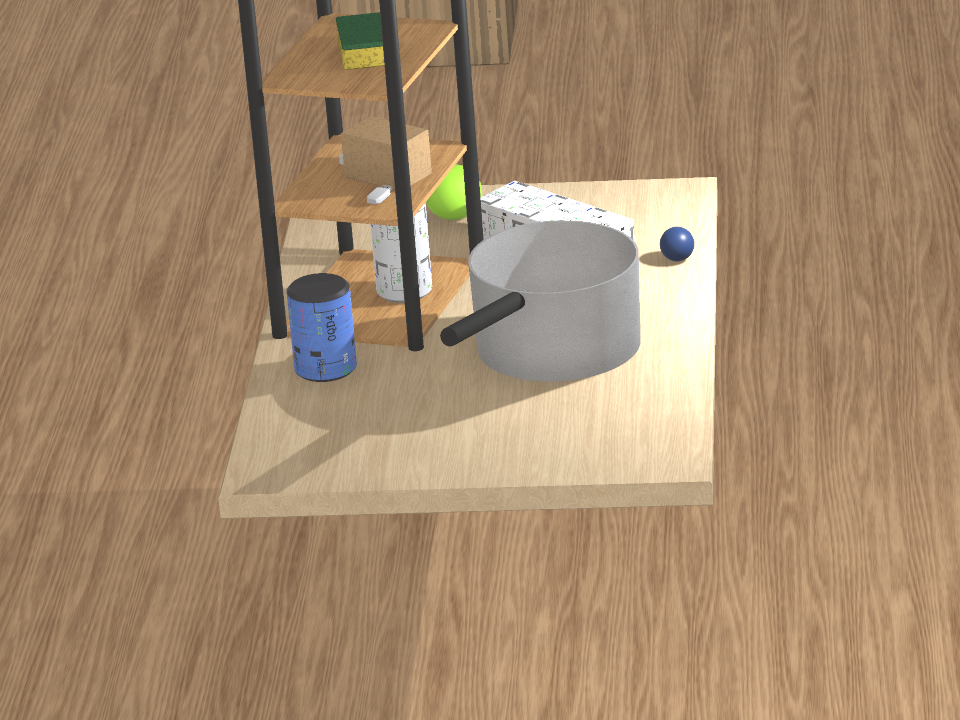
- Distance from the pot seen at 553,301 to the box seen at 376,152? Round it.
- 31 centimetres
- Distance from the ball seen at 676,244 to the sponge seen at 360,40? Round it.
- 49 centimetres
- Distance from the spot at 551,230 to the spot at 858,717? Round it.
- 102 centimetres
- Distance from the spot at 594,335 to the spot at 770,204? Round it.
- 236 centimetres
